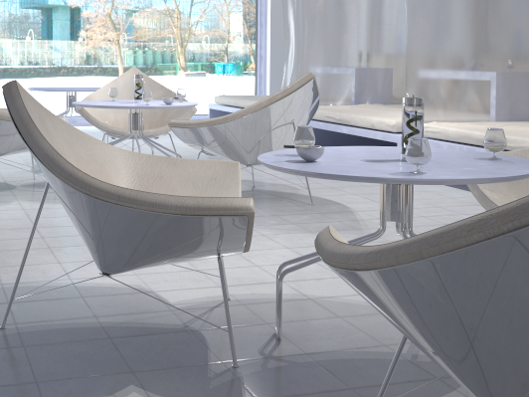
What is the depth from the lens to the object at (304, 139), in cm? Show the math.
Edge pixels: (303, 125), (303, 157)
Real size parallel to the image plane ≈ 9.7 cm
Size in the image = 157 - 125 = 32 px
Focal length ≈ 880 px
Distance from the camera = focal length × real size / size in the image = 880 × 9.7 / 32 = 266.8 cm
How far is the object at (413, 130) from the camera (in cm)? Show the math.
Edge pixels: (408, 95), (405, 160)
Real size parallel to the image plane ≈ 19.0 cm
Size in the image = √((408 - 405)² + (160 - 95)²) = 65 px
Distance from the camera = focal length × real size / size in the image = 880 × 19.0 / 65 = 257.2 cm
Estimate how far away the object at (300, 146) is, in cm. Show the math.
Edge pixels: (283, 146), (312, 146)
Real size parallel to the image plane ≈ 8.5 cm
Size in the image = 312 - 283 = 29 px
Distance from the camera = focal length × real size / size in the image = 880 × 8.5 / 29 = 257.9 cm
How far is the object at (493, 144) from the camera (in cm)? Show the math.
Edge pixels: (495, 127), (495, 158)
Real size parallel to the image plane ≈ 9.3 cm
Size in the image = 158 - 127 = 31 px
Distance from the camera = focal length × real size / size in the image = 880 × 9.3 / 31 = 264.0 cm
